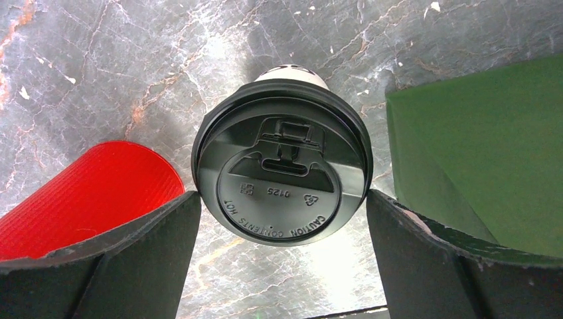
the spot at (405, 77) depth (from camera): 0.223 metres.
the spot at (107, 163) depth (from camera): 0.236 metres.
the spot at (184, 200) depth (from camera): 0.126 metres.
the spot at (145, 66) depth (from camera): 0.227 metres.
the spot at (52, 189) depth (from camera): 0.205 metres.
